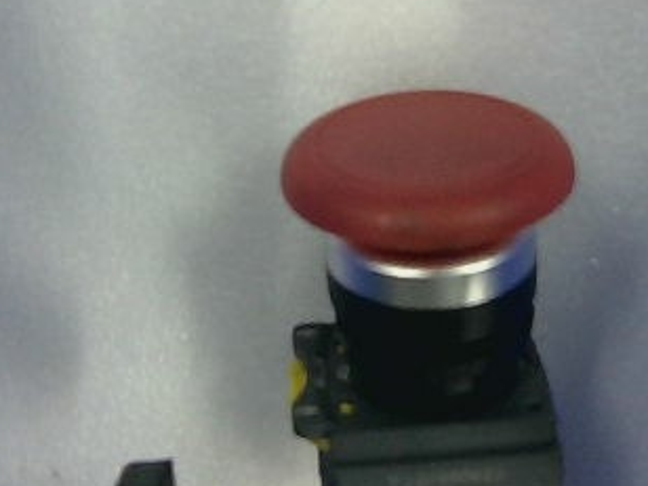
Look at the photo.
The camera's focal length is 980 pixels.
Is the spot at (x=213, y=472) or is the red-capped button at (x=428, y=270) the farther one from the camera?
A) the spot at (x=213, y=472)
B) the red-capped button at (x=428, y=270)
A

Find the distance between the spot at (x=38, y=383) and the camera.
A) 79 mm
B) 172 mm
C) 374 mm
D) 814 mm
B

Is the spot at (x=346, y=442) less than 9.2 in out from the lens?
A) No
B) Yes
B

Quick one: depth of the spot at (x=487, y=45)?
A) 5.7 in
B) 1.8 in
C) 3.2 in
A

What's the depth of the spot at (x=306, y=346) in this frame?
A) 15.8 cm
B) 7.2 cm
A

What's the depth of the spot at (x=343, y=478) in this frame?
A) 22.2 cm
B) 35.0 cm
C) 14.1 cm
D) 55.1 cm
C

